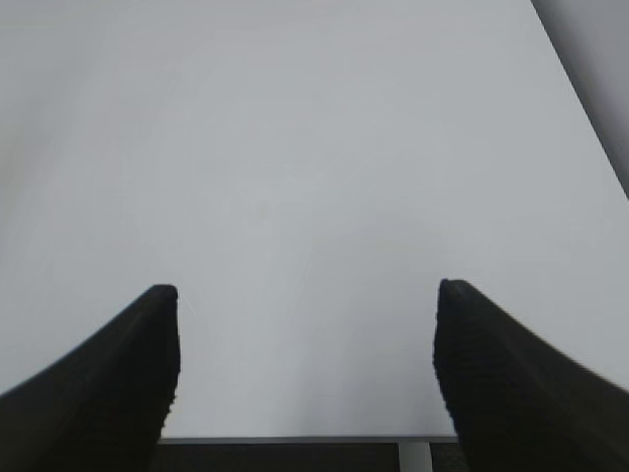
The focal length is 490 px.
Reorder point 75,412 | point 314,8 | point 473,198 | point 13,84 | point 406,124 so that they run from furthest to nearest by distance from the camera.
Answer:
point 314,8 > point 13,84 > point 406,124 > point 473,198 > point 75,412

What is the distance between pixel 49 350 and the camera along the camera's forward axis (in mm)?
384

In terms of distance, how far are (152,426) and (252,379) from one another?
0.27 meters

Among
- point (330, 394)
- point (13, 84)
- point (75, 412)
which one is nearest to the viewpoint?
point (75, 412)

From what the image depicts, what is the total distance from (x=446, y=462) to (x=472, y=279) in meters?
0.14

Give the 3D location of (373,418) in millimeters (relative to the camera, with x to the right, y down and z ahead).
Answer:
(40, 126, 348)

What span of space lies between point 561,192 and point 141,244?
1.249ft

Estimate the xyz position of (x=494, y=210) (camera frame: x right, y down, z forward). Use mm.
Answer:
(161, -23, 446)

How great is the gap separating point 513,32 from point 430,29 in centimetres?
9.9

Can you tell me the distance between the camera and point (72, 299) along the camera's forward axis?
0.41 meters

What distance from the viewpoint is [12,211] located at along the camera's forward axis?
0.47 meters

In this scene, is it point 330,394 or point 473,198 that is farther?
point 473,198

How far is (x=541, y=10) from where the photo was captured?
639mm

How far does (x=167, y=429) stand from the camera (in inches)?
13.80

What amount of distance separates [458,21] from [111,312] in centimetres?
52.5

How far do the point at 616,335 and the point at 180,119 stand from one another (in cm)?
44.8

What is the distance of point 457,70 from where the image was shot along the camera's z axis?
56.2cm

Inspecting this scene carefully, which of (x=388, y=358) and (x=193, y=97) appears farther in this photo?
(x=193, y=97)

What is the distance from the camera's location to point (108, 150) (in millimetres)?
507

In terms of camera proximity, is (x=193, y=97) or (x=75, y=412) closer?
(x=75, y=412)

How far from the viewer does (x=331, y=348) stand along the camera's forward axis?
0.38m

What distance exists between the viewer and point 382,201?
456 mm

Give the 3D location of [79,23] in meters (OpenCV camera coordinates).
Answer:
(-0.310, -0.279, 0.647)
